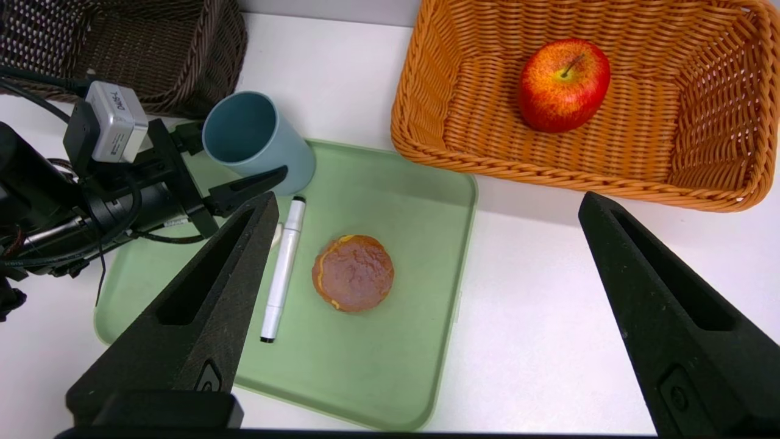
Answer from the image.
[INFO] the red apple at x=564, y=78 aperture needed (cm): 7.3
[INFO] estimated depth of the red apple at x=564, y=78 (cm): 34.4
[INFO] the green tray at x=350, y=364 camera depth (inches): 15.3
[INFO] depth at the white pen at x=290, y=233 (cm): 41.9
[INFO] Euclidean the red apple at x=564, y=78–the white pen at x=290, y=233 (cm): 30.2
